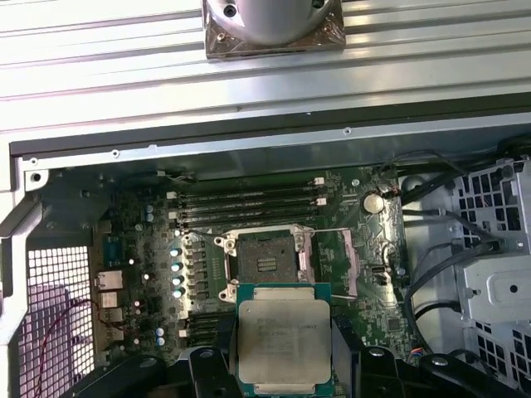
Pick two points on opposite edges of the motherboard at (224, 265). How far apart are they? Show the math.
Actual size ≈ 30.5 cm
Edge pixels: (98, 269), (405, 261)
Size in the image = √((405 − 98)² + (269 − 261)²) = 307 px
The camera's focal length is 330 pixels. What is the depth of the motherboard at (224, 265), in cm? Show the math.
Depth = focal length × actual size ÷ size in the image = 330 × 30.5 ÷ 307 = 32.8 cm
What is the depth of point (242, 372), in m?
0.153
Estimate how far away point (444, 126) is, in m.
0.192
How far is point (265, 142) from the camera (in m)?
0.194
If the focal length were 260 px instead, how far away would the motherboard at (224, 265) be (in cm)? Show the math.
Depth = focal length × actual size ÷ size in the image = 260 × 30.5 ÷ 307 = 25.8 cm
